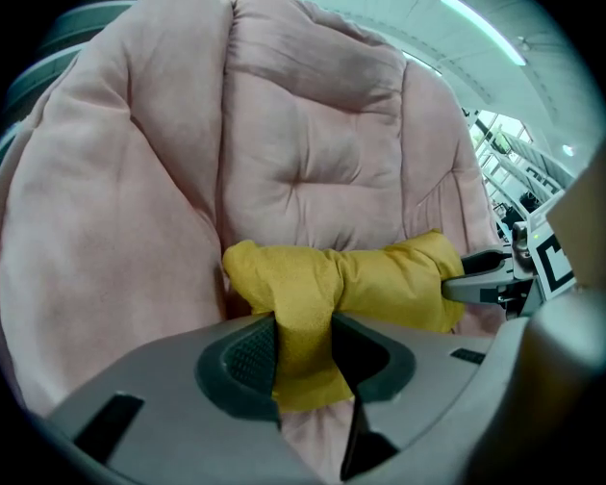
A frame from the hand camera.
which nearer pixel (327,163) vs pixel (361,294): pixel (361,294)
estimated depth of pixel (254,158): 16.8 cm
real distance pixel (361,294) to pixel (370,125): 29.6 cm
